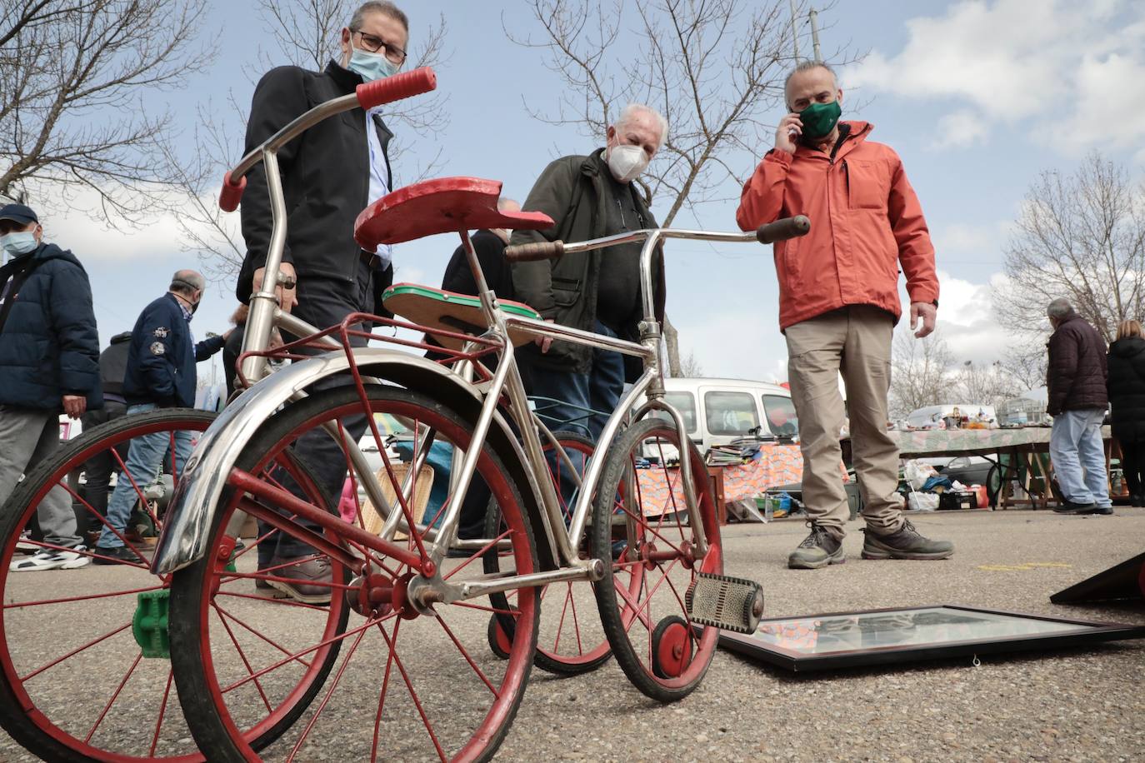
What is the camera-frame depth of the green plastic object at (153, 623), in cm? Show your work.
Edge pixels: (151, 590), (150, 658)
Real size parallel to the image plane ≈ 9.8 cm
Apparent size = sqrt((151 - 150)^2 + (658 - 590)^2) = 68 px
Focal length ≈ 820 px
Depth = focal length * real size / apparent size = 820 * 9.8 / 68 = 118.2 cm
